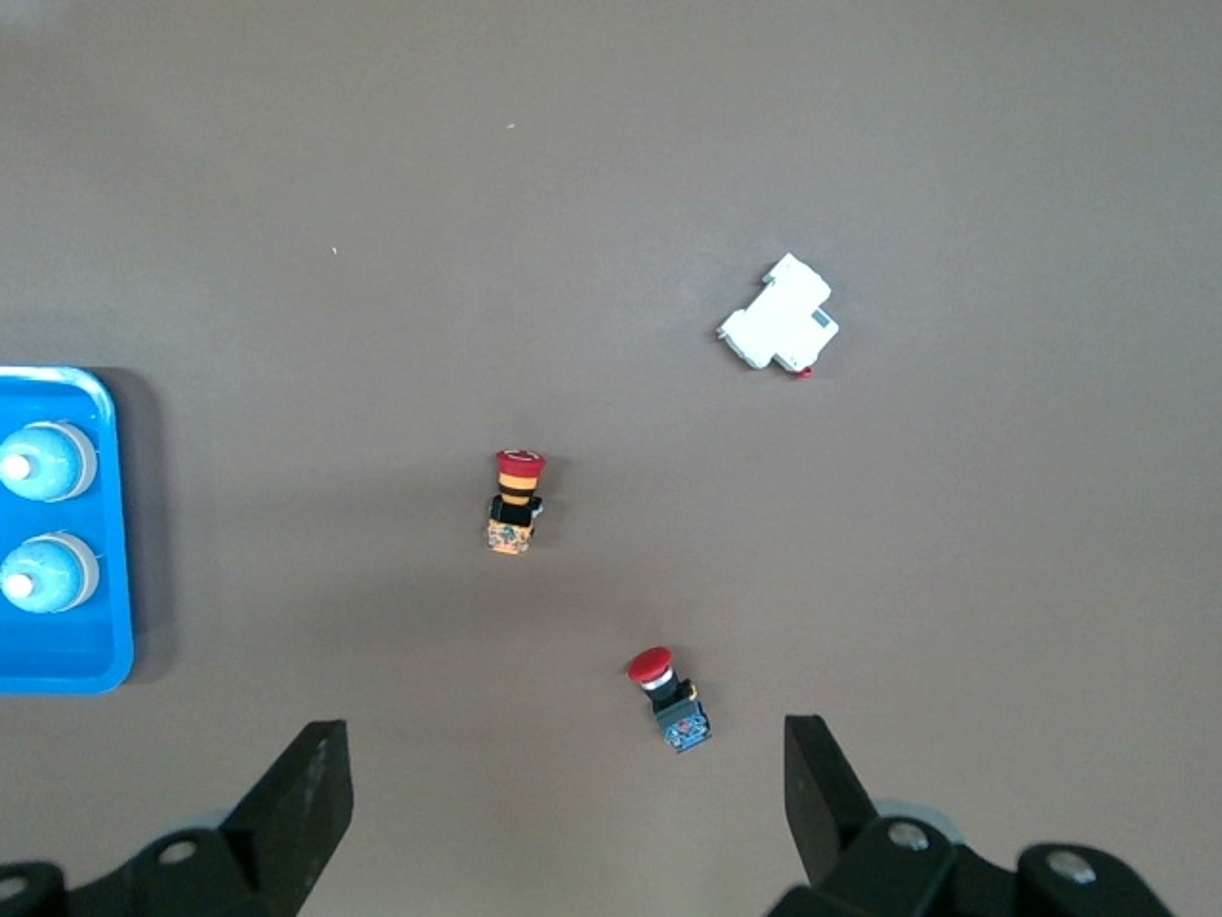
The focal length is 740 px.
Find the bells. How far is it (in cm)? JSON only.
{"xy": [42, 463], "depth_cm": 56.2}
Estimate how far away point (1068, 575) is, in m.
0.593
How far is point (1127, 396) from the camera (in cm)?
57.4
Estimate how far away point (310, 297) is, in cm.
57.9
